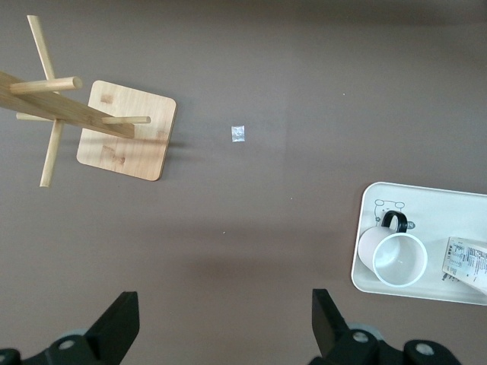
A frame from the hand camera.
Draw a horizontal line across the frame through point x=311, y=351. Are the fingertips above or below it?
above
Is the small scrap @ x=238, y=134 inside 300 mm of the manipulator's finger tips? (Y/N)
N
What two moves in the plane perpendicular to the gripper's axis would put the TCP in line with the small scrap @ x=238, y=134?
4 mm to the left; 125 mm up
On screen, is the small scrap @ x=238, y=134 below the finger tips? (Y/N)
N
